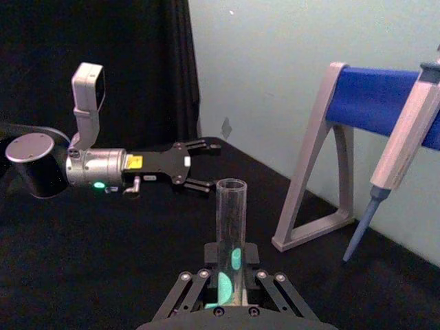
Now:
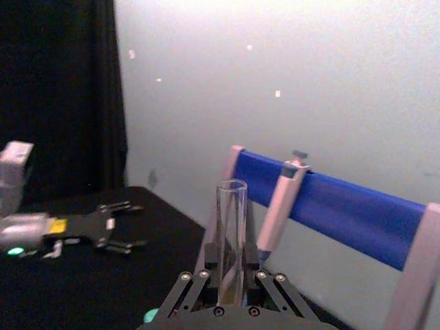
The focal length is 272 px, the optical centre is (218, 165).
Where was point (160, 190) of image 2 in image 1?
[234, 140]
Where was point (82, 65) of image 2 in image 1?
[151, 10]
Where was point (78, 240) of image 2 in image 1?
[156, 177]
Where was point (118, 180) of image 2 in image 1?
[192, 132]
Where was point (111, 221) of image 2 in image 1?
[188, 158]
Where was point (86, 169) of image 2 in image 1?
[160, 121]
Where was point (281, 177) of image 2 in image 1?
[419, 83]
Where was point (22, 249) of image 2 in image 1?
[104, 185]
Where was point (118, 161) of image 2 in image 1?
[191, 112]
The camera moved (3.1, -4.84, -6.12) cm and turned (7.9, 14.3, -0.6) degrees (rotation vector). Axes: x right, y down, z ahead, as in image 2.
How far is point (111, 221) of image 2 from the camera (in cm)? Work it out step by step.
Same point in image 1: (188, 158)
Lens distortion: small
Corrected for the turn = (188, 158) rotated by (-7.9, -14.3, 0.6) degrees = (115, 196)
Parallax in y = 196 - 221 = -25 px
Pixels from centre = 196 - 165 = 31 px
Depth = (focal length * move down - pixels from centre * move ahead) / parallax = (272 * (-4.84) - 31 * (-6.12)) / (-25) = (-1316.48 - (-189.72)) / (-25) = -1126.76 / (-25) = 45.1 cm
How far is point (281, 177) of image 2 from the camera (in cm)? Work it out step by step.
Same point in image 1: (419, 83)
Lens distortion: small
Corrected for the turn = (419, 83) rotated by (-7.9, -14.3, 0.6) degrees = (325, 132)
Parallax in y = 132 - 177 = -45 px
Pixels from centre = 132 - 165 = -33 px
Depth = (focal length * move down - pixels from centre * move ahead) / parallax = (272 * (-4.84) - (-33) * (-6.12)) / (-45) = (-1316.48 - 201.96) / (-45) = -1518.44 / (-45) = 33.7 cm
